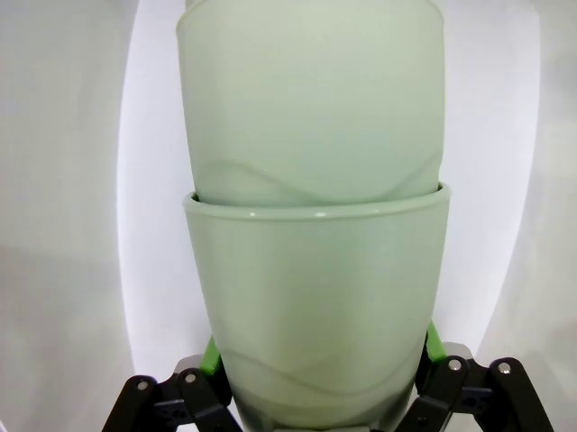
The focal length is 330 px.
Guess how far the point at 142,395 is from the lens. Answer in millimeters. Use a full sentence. The range from the camera to the point at 142,395 is 82 mm.
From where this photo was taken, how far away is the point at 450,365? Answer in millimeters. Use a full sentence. Along the camera's viewing axis, the point at 450,365 is 89 mm out.
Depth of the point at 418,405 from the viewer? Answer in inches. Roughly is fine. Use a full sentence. The point at 418,405 appears at a camera distance of 3 in.
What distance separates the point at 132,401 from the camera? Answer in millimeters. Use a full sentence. In this image, the depth of the point at 132,401 is roughly 79 mm.
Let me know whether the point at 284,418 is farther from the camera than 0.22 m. No
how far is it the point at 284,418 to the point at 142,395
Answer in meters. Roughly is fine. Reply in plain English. Straight-line distance, the point at 284,418 to the point at 142,395: 0.04 m.
